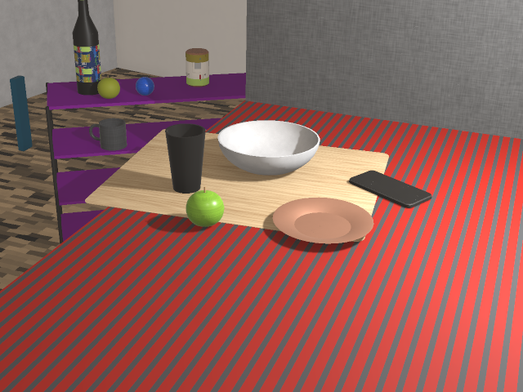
Depth reading at the cup at (185, 156) in m? ~1.32 m
what depth is the plate at (323, 220) at
Measure in m. ~1.26 m
Can you tell how far the bowl at (268, 144) is from the camera in m? ~1.54 m
What's the distance from my viewpoint to the phone at (391, 189) in m? ~1.37 m
What's the depth of the surface at (213, 151) in this frame in m? ~1.54 m
what depth is the surface at (265, 122) at
Measure in m. ~1.54 m
what is distance between the bowl at (268, 144) and the plate at (323, 220)
Measure in m. ~0.32 m
